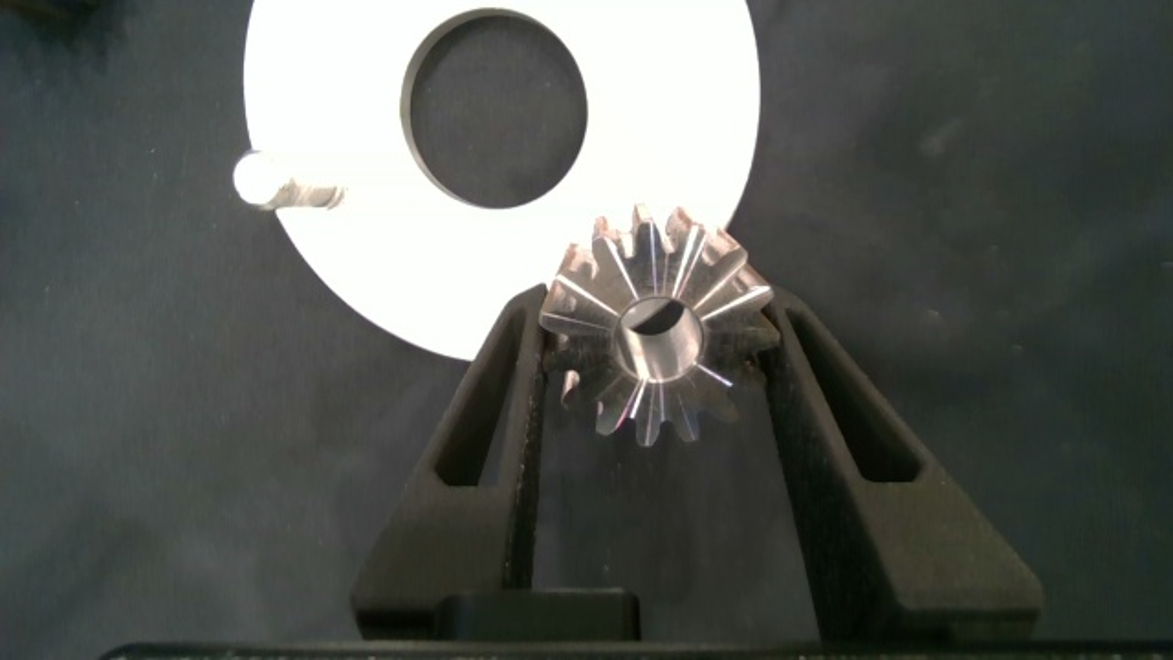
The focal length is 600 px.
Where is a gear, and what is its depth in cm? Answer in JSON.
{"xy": [657, 296], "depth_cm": 10.0}
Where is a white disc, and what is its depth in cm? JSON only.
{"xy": [426, 257], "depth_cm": 17.0}
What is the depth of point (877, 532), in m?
0.069
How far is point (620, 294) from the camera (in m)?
0.101
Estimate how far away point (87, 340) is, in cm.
19.4
